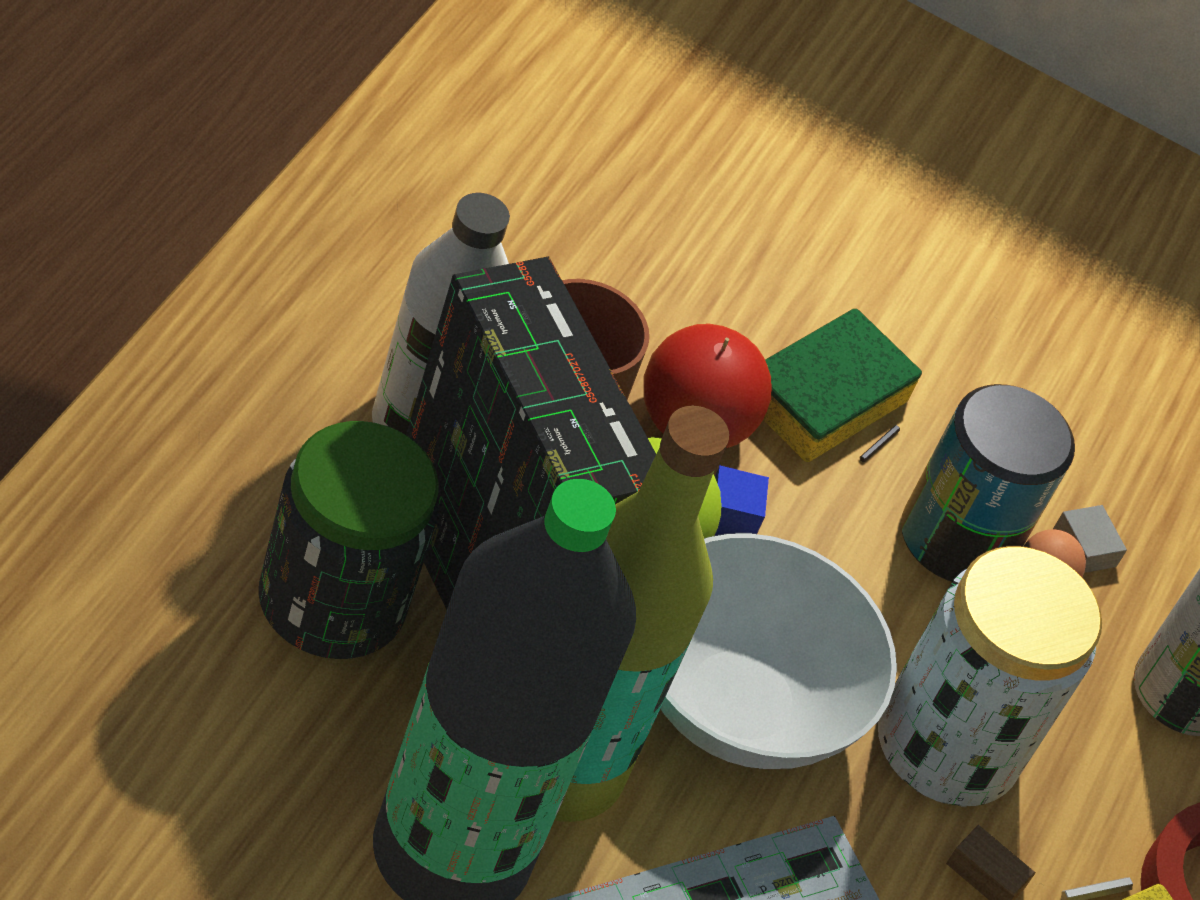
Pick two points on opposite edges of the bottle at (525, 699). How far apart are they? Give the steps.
Actual size ~ 8.6 cm
Endpoints: (428, 666), (594, 724)
Size in pixels = sqrt((594 - 428)**2 + (724 - 666)**2) = 176 px
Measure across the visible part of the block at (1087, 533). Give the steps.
Actual size ~ 4.0 cm
Endpoints: (1074, 510), (1106, 568)
Size in pixels = sqrt((1106 - 1074)**2 + (568 - 510)**2) = 66 px
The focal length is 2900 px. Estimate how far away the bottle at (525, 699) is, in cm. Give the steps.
Depth = focal length * actual size / size in pixels = 2900 * 8.6 / 176 = 141.7 cm
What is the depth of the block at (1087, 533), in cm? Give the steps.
Depth = focal length * actual size / size in pixels = 2900 * 4.0 / 66 = 175.8 cm
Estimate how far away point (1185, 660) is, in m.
1.677
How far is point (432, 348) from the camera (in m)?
1.594
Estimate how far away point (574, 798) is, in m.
1.567
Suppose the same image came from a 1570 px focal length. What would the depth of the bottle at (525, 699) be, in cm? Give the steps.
Depth = focal length * actual size / size in pixels = 1570 * 8.6 / 176 = 76.7 cm
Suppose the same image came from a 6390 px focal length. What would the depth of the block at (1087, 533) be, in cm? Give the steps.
Depth = focal length * actual size / size in pixels = 6390 * 4.0 / 66 = 387.3 cm
